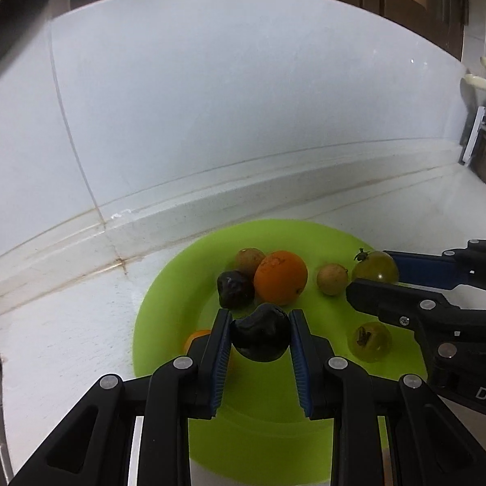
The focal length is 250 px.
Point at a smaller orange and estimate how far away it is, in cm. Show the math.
Pixel: (282, 275)
Edge pixels: (256, 269), (305, 286)
Apparent size = sqrt((305 - 256)^2 + (286 - 269)^2) = 52 px
Physical size: about 3.7 cm
Distance = focal length * physical size / apparent size = 250 * 3.7 / 52 = 17.8 cm
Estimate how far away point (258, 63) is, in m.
0.175
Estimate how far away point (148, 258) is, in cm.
23.7
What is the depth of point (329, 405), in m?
0.063
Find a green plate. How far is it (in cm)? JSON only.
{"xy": [259, 440], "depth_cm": 11.8}
